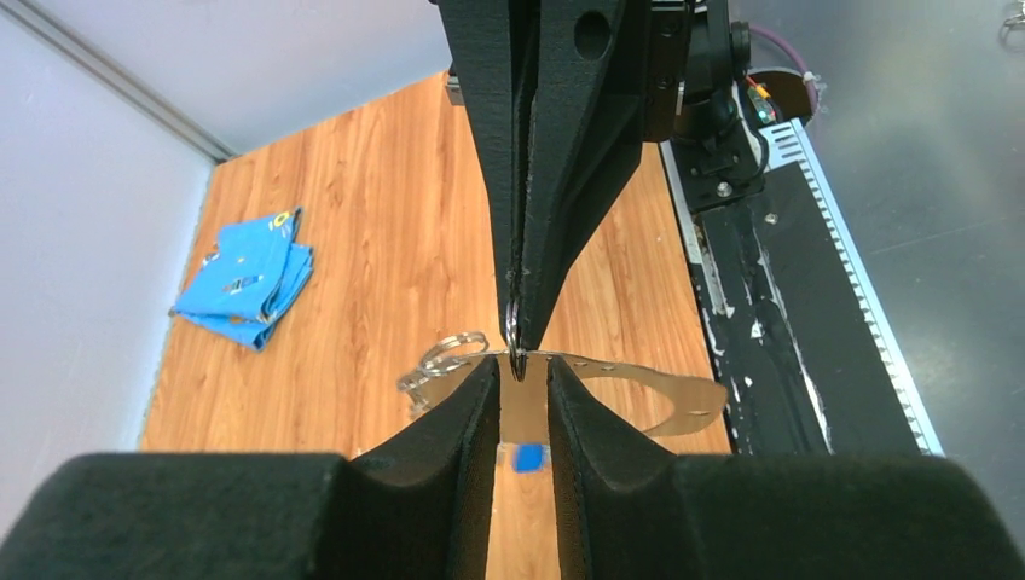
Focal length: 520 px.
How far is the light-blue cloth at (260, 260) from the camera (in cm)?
69.1
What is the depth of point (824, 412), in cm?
38.6
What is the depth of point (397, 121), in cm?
73.8
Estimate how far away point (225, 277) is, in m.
0.71
